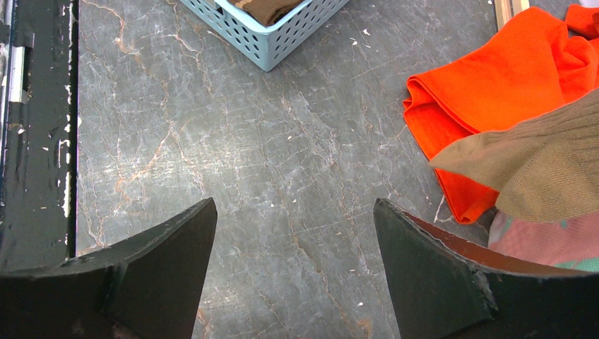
**Question:** Which sideways direction, left or right, would not bring the gripper nearer to the brown ribbed sock at pixel x=533, y=160 as the camera sees it?
**Answer:** left

**Question:** If you cut the photo in half but wanted to keep the brown ribbed sock at pixel x=533, y=160, which half would you throw away, right or left?
**Answer:** left

